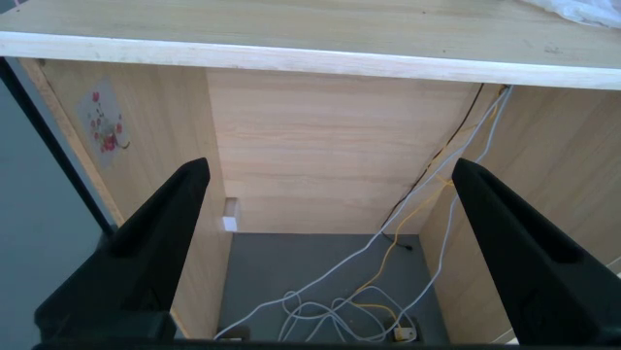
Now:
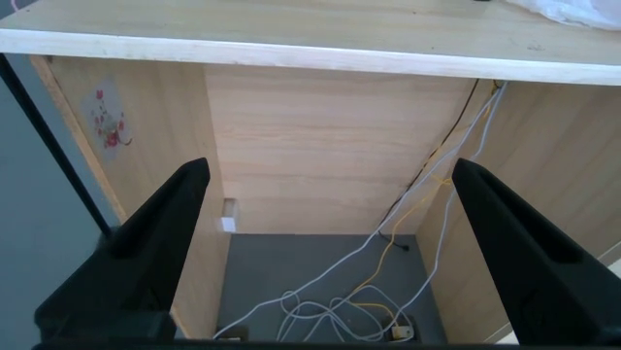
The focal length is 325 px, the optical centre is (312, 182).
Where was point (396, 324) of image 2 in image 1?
[398, 325]
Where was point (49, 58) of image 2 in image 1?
[42, 61]
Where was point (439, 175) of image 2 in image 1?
[443, 176]
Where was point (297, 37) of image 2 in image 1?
[301, 39]
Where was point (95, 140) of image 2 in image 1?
[91, 144]
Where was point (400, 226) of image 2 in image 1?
[403, 226]
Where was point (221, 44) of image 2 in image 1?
[221, 47]
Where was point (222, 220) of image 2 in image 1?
[224, 219]
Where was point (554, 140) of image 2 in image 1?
[563, 142]
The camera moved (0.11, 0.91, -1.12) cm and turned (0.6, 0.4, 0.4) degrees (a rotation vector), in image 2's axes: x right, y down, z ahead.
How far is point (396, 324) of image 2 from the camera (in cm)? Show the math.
In image 1: (398, 325)
Lens distortion: small
Without the rotation = (398, 325) rotated by (-0.6, -0.4, -0.4) degrees = (397, 328)
Shift in y = 328 - 324 = 4 px, too small to triangulate
Depth ≈ 107.1 cm
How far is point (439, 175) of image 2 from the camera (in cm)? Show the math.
In image 1: (443, 176)
Lens distortion: small
Without the rotation = (443, 176) rotated by (-0.6, -0.4, -0.4) degrees = (440, 179)
Shift in y = 179 - 175 = 4 px, too small to triangulate
Depth ≈ 105.6 cm
